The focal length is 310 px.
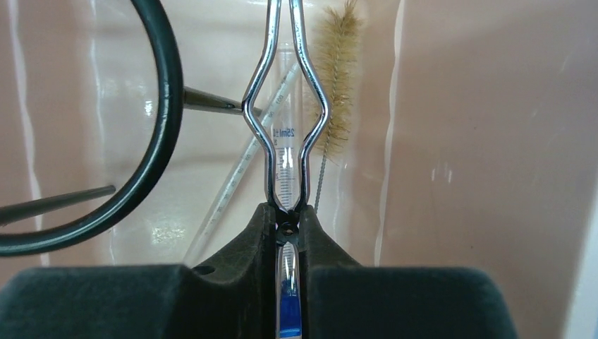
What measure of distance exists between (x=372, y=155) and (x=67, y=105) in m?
0.183

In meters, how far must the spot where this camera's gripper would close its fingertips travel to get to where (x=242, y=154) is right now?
0.063

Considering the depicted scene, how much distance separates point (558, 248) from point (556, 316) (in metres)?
0.018

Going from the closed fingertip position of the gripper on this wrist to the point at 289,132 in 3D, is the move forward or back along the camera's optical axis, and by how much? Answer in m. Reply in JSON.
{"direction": "forward", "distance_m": 0.044}

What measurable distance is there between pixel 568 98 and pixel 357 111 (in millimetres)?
126

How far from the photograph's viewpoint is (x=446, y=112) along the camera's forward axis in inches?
4.96

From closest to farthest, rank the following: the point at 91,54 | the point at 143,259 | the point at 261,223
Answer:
the point at 261,223 → the point at 91,54 → the point at 143,259

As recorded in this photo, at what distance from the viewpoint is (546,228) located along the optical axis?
3.33 inches

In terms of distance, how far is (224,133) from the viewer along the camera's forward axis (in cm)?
19.2

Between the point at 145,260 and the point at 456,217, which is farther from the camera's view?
the point at 145,260

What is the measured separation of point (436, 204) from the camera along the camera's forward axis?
0.435 ft

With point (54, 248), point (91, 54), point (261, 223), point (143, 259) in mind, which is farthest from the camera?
point (143, 259)

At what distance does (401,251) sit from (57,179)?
20.6cm

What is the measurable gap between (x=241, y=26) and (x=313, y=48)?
4.5 centimetres

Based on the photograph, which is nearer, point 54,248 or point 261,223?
point 54,248

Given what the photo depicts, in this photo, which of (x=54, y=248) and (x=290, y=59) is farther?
(x=290, y=59)

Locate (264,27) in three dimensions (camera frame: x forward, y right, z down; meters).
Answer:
(0.182, -0.022, -0.085)

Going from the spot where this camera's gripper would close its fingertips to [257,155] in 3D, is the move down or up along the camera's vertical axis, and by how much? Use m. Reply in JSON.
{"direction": "up", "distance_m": 0.029}

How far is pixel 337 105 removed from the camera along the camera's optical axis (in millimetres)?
198

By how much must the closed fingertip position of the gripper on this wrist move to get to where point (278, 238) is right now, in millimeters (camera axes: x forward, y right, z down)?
(-19, -4, 10)

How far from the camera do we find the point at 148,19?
66 millimetres

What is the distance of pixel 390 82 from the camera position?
0.167m

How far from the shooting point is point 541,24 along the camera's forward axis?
0.085 meters

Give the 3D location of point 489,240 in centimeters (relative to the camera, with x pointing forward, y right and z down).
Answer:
(10.4, 6.5, 2.4)

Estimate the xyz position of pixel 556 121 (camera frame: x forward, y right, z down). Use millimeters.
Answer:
(82, 69, -13)

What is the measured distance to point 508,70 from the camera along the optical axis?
0.096m
